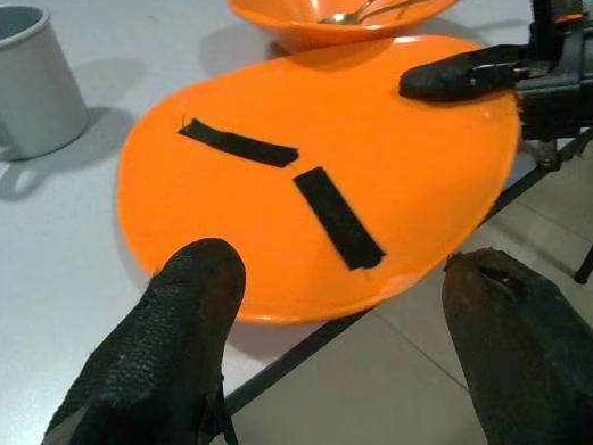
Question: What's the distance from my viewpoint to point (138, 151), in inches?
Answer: 11.2 in

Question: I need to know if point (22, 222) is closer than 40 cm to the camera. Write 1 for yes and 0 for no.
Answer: 1

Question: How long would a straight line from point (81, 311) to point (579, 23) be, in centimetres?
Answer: 28.2 cm

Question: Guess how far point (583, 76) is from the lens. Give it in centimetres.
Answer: 21.6 cm

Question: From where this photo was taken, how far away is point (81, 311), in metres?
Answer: 0.227 m

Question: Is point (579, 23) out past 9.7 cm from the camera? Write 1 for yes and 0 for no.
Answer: 1

